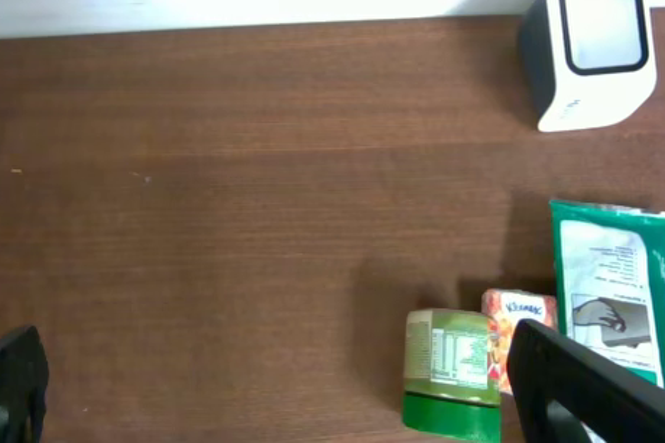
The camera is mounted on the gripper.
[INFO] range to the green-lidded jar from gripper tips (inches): 11
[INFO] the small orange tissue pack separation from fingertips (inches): 13
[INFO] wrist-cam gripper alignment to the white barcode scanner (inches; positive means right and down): +10, +0
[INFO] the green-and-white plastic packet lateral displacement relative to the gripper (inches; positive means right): +11
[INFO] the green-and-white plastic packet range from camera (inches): 14
